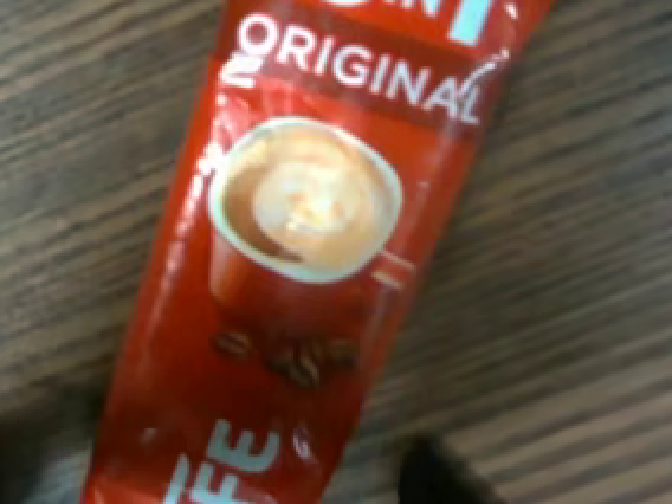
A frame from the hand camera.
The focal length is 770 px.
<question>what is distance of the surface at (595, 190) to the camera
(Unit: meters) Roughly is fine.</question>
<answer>About 0.09 m</answer>
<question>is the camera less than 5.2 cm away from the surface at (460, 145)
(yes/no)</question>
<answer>No</answer>
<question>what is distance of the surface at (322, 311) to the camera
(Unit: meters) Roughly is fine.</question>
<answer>About 0.08 m</answer>
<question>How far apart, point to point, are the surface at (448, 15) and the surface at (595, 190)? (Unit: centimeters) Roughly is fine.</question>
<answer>About 3 cm</answer>
